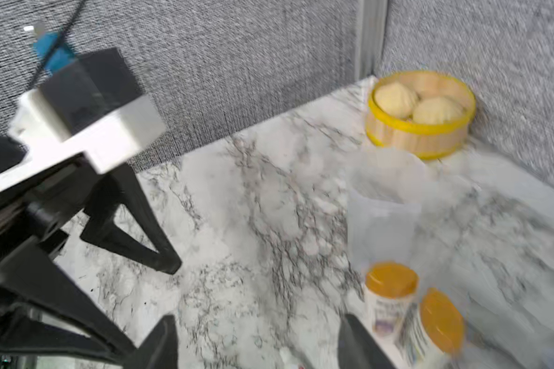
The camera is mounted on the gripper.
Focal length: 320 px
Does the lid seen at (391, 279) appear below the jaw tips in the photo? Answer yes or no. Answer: No
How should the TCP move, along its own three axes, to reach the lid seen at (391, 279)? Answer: 11.0 cm to the right; 11.9 cm down; 13.3 cm forward
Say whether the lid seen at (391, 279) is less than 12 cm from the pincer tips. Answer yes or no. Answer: No
